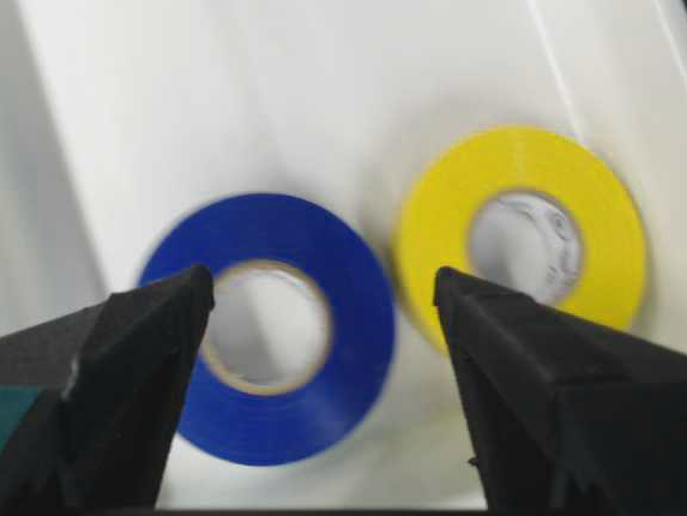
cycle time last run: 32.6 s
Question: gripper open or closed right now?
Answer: open

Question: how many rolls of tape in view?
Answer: two

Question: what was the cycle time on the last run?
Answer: The last run's cycle time was 32.6 s.

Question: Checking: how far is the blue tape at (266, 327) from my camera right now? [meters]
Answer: Approximately 0.224 m.

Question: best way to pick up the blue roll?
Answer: grip it across the outer edges, gently

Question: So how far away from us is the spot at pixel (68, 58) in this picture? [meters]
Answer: The depth is 0.237 m.

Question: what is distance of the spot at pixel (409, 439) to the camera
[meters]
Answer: It's about 0.234 m away.

